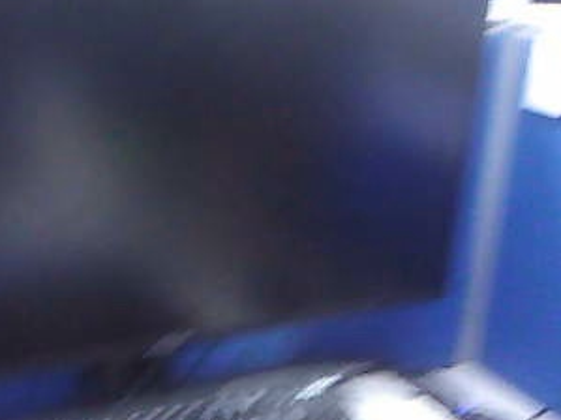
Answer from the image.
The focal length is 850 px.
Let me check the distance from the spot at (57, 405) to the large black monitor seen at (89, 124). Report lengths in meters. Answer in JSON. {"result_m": 0.326}
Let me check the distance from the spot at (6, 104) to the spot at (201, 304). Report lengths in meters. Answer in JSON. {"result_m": 0.247}
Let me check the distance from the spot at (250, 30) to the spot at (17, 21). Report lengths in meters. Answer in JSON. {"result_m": 0.182}
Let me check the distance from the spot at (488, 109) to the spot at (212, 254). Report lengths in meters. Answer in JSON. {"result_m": 0.479}
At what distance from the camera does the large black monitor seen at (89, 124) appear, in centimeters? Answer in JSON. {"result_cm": 59.9}
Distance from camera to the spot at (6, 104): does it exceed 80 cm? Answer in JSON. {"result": false}
